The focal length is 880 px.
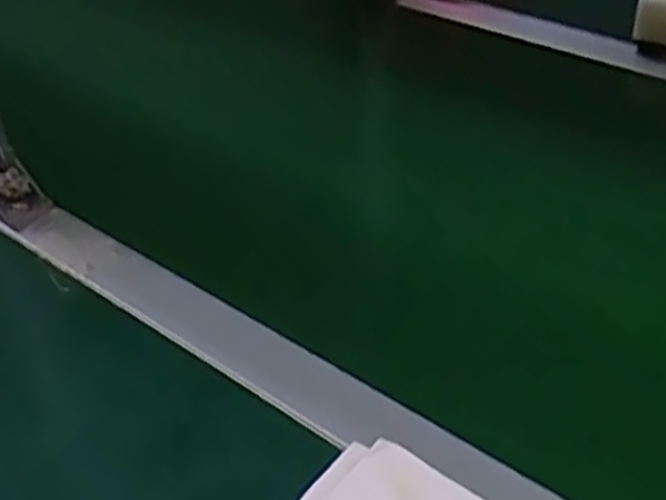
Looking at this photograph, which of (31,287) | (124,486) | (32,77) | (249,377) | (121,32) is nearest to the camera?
(124,486)

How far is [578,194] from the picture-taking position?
3.092ft

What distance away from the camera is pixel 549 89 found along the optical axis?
905 millimetres

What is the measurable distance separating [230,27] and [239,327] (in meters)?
0.48

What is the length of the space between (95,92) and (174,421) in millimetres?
429

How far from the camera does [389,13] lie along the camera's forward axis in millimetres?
879

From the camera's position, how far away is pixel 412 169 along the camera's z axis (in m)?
0.93

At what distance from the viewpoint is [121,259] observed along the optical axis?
58.2 centimetres

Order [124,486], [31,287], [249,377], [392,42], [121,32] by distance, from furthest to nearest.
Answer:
[392,42]
[121,32]
[31,287]
[249,377]
[124,486]

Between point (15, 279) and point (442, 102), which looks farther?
point (442, 102)

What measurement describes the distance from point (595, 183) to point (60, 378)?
0.63m

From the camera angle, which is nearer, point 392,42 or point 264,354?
point 264,354

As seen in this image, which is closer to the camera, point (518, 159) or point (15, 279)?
point (15, 279)

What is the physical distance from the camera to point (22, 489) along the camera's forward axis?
45.0cm

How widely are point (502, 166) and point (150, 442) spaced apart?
22.86 inches

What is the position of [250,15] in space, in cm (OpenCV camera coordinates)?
(-8.8, -25.0, 93.3)

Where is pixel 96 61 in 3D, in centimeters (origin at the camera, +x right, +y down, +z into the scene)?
(-21.0, -16.7, 78.0)

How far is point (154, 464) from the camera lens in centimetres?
45.2

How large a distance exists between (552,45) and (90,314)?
56.0 centimetres

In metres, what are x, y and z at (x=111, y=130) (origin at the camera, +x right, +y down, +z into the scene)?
(-0.215, -0.116, 0.850)

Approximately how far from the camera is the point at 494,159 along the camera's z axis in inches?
36.71

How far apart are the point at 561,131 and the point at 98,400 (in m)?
0.60

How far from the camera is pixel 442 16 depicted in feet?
2.89
